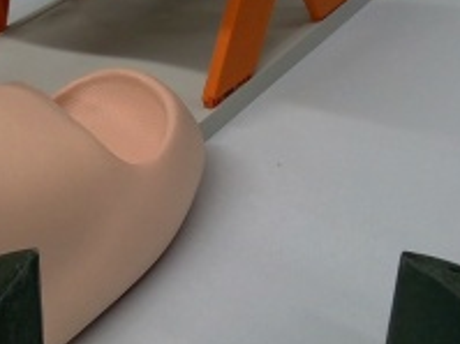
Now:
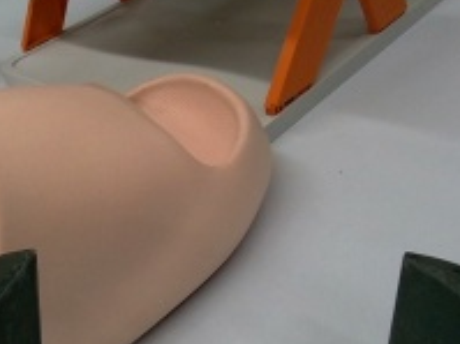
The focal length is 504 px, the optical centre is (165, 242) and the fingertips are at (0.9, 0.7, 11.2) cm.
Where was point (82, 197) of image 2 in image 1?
out of view
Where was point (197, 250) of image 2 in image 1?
[123, 251]
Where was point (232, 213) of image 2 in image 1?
[159, 212]
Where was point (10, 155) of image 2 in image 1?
out of view
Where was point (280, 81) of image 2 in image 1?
[217, 74]
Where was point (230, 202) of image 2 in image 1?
[156, 200]
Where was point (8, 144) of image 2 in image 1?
out of view
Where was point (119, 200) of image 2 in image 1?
[32, 204]
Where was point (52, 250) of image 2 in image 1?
out of view
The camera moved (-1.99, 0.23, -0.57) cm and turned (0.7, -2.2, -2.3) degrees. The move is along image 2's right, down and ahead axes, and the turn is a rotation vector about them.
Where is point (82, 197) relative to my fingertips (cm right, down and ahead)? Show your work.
In image 1: out of view, so can't triangulate
Depth by eye ~ 15.6 cm
Right of the camera = (x - centre x) * depth / focal length = (82 - 165) * 15.6 / 504 = -2.6 cm
Down from the camera = (y - centre y) * depth / focal length = (197 - 242) * 15.6 / 504 = -1.4 cm
Offset = (right, down, depth) - fingertips = (-2.6, -1.4, 15.6) - (0.9, 0.7, 11.2) = (-3.5, -2.1, 4.4) cm
Is that point where the fingertips would close? no
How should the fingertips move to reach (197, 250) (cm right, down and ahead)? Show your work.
In image 1: (123, 251)
Lens distortion: small
With the camera's turn undone = (123, 251) rotated by (-0.7, 2.2, 2.3) degrees = (142, 256)
Parallax in x = 142 - 197 = -55 px
Pixels from centre = 142 - 165 = -23 px
Depth = (focal length * move right - pixels from centre * move ahead) / parallax = (504 * (-1.99) - (-23) * (-0.57)) / (-55) = (-1002.96 - 13.11) / (-55) = -1016.07 / (-55) = 18.5 cm
Right of the camera = (x - centre x) * depth / focal length = (197 - 165) * 18.5 / 504 = 1.2 cm
Down from the camera = (y - centre y) * depth / focal length = (250 - 242) * 18.5 / 504 = 0.3 cm
Offset = (right, down, depth) - fingertips = (1.2, 0.3, 18.5) - (0.9, 0.7, 11.2) = (0.3, -0.4, 7.3) cm
Is that point where the fingertips would close? no
